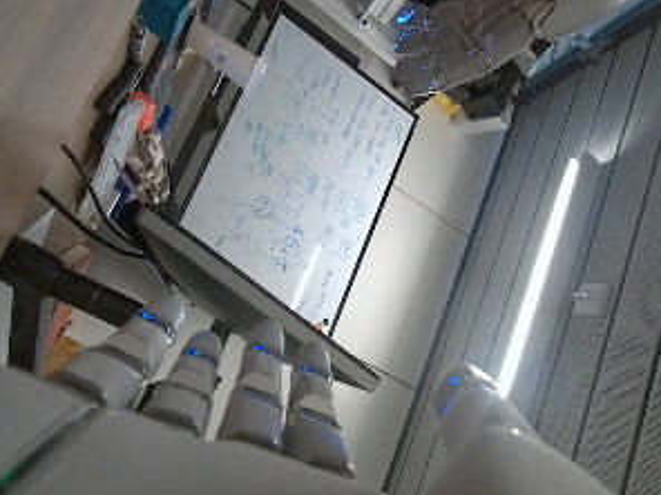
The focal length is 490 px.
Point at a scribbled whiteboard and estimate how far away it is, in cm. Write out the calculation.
Location: (291, 190)
Edges: (224, 134), (379, 208)
Span in pixels = sqrt((379 - 224)^2 + (208 - 134)^2) = 172 px
Actual span ≈ 76.6 cm
Depth = focal length * actual span / span in pixels = 490 * 76.6 / 172 = 218.2 cm
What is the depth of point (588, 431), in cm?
174.7
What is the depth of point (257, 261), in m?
2.145
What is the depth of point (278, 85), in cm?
220.6
